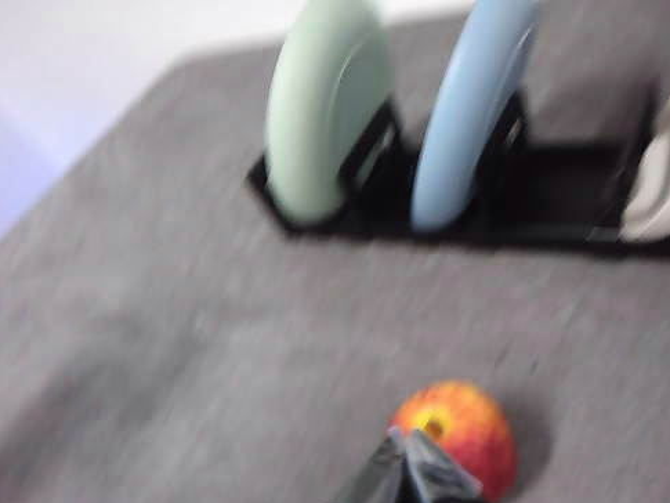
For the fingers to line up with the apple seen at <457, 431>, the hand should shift three centimetres right.
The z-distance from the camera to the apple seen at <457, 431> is thirty-four centimetres.
